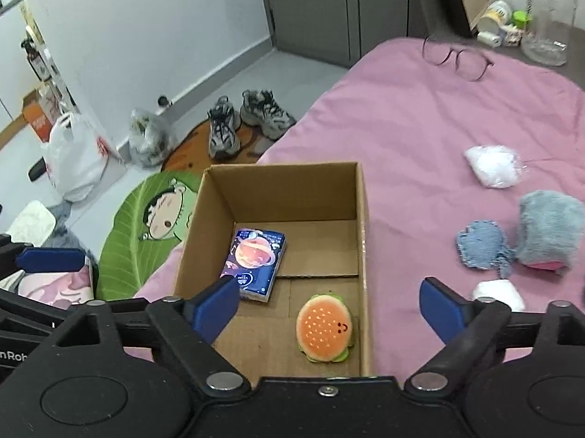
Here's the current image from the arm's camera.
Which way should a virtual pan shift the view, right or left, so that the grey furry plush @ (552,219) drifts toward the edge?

Left.

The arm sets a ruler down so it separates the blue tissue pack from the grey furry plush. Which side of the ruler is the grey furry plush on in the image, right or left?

Right.

